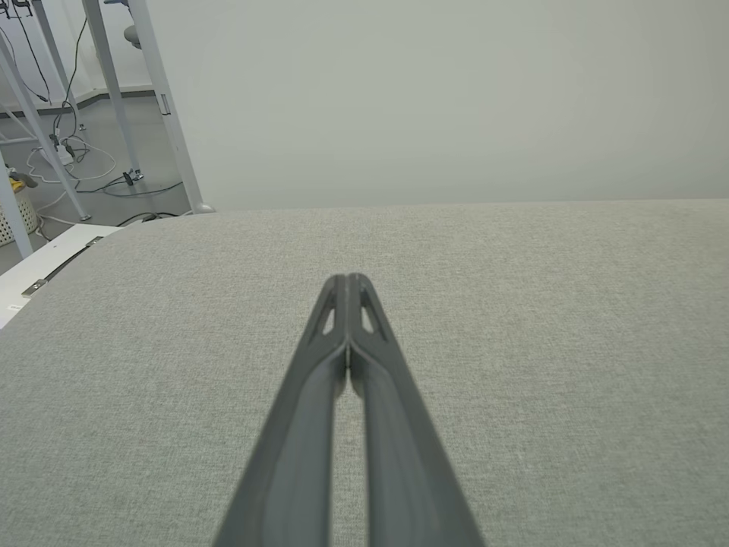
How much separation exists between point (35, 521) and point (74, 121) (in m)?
2.651

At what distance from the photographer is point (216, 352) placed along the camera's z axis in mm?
277

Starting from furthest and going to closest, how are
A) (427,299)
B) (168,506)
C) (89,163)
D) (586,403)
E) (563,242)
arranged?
(89,163), (563,242), (427,299), (586,403), (168,506)

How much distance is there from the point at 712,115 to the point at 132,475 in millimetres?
893

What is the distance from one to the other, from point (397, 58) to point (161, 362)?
536 millimetres

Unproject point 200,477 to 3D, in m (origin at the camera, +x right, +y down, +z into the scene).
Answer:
(-0.096, 0.120, 0.211)

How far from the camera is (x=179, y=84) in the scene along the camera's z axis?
0.589 m

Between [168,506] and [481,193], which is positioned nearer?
[168,506]

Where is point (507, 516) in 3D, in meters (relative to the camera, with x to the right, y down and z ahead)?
(0.074, 0.126, 0.199)

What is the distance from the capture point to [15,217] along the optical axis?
882 millimetres

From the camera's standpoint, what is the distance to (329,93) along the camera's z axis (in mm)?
595

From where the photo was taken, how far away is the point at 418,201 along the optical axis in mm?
717

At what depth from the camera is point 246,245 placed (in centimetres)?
39.4

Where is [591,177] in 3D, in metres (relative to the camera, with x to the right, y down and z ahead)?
(0.403, -0.172, 0.679)

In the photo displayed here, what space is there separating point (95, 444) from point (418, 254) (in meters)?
0.298

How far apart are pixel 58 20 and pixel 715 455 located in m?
3.276

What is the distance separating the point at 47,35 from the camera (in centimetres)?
167.7

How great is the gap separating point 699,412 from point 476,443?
14.2 centimetres

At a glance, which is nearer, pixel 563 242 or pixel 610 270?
pixel 610 270

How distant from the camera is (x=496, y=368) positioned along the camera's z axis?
0.264 m

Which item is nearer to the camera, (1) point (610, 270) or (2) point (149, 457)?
(2) point (149, 457)

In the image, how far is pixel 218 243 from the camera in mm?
402

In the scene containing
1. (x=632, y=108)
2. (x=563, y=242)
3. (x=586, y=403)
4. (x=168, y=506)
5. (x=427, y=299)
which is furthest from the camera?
(x=632, y=108)
